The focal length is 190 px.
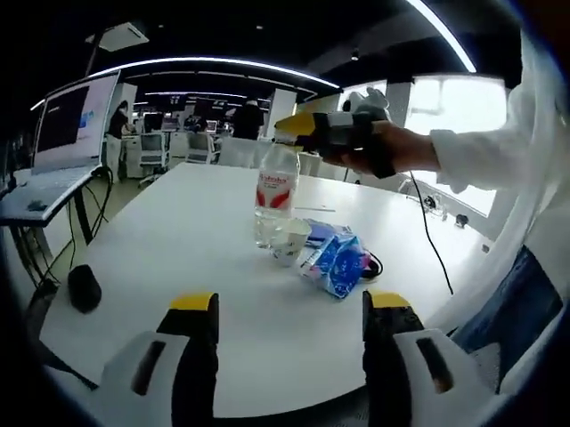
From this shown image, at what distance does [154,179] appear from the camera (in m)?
2.462

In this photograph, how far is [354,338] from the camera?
0.221m

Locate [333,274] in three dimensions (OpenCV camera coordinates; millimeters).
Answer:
(79, 116, 329)

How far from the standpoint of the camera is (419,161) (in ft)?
0.757

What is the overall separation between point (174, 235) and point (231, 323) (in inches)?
10.02

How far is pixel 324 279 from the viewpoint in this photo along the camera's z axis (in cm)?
31.1

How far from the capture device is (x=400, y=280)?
367 mm

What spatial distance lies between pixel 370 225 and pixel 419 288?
1.115 feet

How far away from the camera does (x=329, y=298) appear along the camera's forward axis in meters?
0.297

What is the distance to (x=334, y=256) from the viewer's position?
0.359 metres

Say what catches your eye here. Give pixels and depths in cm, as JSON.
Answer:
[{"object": "white paper cup", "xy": [289, 241], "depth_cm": 33.2}, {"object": "white table", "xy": [178, 239], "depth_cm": 35.3}]

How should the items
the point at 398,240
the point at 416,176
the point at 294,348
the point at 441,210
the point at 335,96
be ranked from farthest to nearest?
the point at 335,96 → the point at 416,176 → the point at 441,210 → the point at 398,240 → the point at 294,348

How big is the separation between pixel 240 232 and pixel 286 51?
4298mm

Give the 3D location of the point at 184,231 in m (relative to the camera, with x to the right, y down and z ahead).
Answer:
(-0.247, 0.046, 0.386)

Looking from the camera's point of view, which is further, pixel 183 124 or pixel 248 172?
pixel 183 124

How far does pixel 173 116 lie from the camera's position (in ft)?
8.758

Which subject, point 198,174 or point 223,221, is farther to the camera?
point 198,174

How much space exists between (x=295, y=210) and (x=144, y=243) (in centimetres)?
47.6
